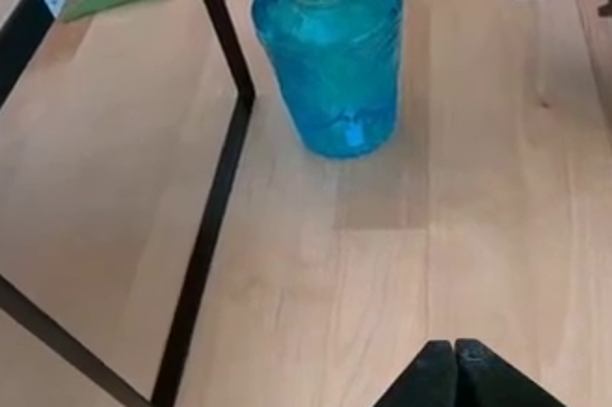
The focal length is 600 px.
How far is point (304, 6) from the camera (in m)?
0.267
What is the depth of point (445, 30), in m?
0.386
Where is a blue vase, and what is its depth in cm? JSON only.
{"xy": [328, 2], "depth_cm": 26.5}
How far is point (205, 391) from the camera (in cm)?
25.9
